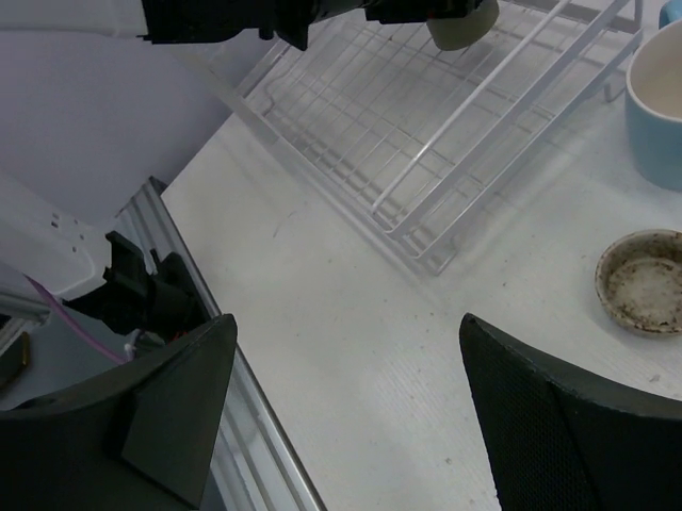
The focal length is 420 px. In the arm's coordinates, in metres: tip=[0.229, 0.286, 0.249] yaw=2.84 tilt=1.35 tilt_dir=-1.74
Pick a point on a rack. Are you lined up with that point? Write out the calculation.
Rack: pixel (412, 132)
Going straight down, the gripper lands at: (493, 394)
Offset right in the image ≈ -0.047 m
Offset up in the image ≈ 0.288 m
Image right, in the arm's axes = (cos(yaw), sin(yaw)) = (cos(2.84), sin(2.84)) = (-0.955, 0.297)
Image up, in the arm's axes = (-sin(yaw), cos(yaw)) = (-0.297, -0.955)
Move = offset right × image right + offset up × image up = -0.047 × (-0.955, 0.297) + 0.288 × (-0.297, -0.955) = (-0.041, -0.289) m
New position = tip + move = (0.229, 0.286) + (-0.041, -0.289) = (0.188, -0.003) m
Length of the move = √((-0.041)² + (-0.289)²) = 0.292 m
Lined up (within 0.02 m)? 0.292 ≥ 0.02, so no
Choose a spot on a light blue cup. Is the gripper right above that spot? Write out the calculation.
Light blue cup: pixel (654, 71)
Going straight down, the gripper lands at: (493, 394)
Offset right in the image ≈ 0.152 m
Offset up in the image ≈ 0.187 m
Image right, in the arm's axes = (cos(yaw), sin(yaw)) = (cos(2.84), sin(2.84)) = (-0.955, 0.297)
Image up, in the arm's axes = (-sin(yaw), cos(yaw)) = (-0.297, -0.955)
Move = offset right × image right + offset up × image up = 0.152 × (-0.955, 0.297) + 0.187 × (-0.297, -0.955) = (-0.201, -0.133) m
New position = tip + move = (0.229, 0.286) + (-0.201, -0.133) = (0.028, 0.153) m
Length of the move = √((-0.201)² + (-0.133)²) = 0.241 m
Lined up (within 0.02 m)? 0.241 ≥ 0.02, so no
